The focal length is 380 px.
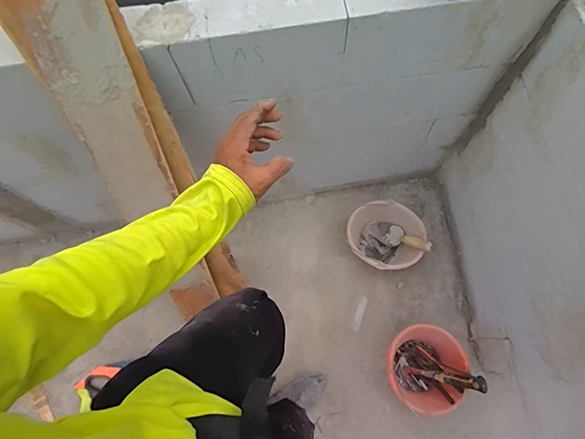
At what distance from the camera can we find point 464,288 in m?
1.328

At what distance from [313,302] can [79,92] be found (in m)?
0.933

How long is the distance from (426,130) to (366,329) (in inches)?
27.71

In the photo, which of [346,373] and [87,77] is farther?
[346,373]

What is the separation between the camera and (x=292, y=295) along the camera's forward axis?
135.8 cm

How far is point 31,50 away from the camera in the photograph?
672 millimetres

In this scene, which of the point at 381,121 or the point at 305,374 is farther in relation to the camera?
the point at 305,374

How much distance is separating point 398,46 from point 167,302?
111.2cm

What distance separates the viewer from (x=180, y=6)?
713 mm

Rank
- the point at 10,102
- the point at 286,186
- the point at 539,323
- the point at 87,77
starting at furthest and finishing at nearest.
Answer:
the point at 286,186
the point at 539,323
the point at 10,102
the point at 87,77

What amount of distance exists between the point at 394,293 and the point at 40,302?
119.6 cm

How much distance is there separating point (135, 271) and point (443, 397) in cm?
109.3

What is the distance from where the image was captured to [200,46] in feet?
2.330

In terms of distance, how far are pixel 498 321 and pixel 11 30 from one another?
1323 millimetres

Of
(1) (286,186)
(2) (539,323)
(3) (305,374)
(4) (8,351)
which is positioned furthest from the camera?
(1) (286,186)

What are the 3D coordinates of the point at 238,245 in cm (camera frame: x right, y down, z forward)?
(-19.5, 9.5, 141.2)

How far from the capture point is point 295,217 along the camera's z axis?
1464 mm

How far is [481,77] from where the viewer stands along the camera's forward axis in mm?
919

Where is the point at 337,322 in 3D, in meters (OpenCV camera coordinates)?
(0.156, 0.355, 1.312)

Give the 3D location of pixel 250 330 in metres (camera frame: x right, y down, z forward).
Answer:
(-0.076, 0.205, 0.708)

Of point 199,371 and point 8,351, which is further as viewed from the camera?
point 199,371

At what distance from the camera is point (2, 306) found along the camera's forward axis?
0.996ft

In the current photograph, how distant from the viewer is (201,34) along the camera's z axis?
0.698 meters
